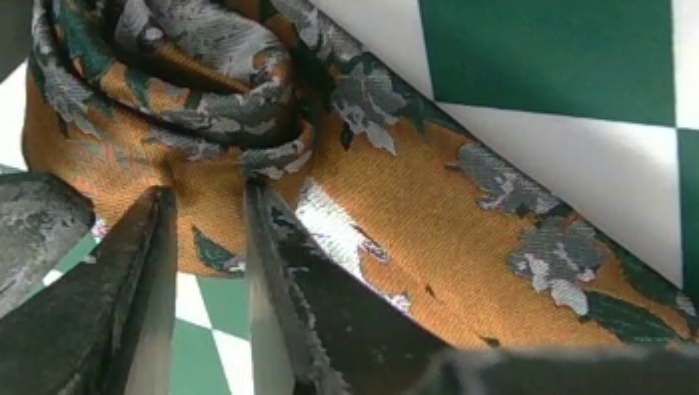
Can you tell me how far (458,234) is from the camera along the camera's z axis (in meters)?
0.143

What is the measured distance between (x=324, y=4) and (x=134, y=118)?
0.126 ft

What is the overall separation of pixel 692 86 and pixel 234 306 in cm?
12.4

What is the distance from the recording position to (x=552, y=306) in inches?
5.48

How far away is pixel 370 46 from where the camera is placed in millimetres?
147

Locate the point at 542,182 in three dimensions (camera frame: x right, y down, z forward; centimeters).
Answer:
(3.0, -0.3, 14.4)

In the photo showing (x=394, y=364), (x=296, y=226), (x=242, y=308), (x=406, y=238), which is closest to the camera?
(x=394, y=364)

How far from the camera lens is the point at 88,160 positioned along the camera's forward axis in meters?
0.142

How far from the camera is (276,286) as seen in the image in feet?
0.331

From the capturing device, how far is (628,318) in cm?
13.5

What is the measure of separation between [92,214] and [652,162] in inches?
3.30

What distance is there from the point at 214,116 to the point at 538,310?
5.8 centimetres

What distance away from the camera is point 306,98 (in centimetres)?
15.0

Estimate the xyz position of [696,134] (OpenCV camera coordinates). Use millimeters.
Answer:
(47, -9, 126)

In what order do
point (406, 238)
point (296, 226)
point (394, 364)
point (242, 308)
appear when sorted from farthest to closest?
point (242, 308) > point (406, 238) > point (296, 226) > point (394, 364)

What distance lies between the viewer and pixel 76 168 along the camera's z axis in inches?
5.66

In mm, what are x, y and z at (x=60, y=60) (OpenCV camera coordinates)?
(-49, -23, 139)

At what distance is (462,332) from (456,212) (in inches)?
0.91

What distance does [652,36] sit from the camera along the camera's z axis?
122mm

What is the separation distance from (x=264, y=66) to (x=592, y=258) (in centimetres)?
5.7

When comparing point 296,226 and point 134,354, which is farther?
point 296,226

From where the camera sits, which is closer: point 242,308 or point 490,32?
point 490,32

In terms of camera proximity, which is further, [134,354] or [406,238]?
[406,238]
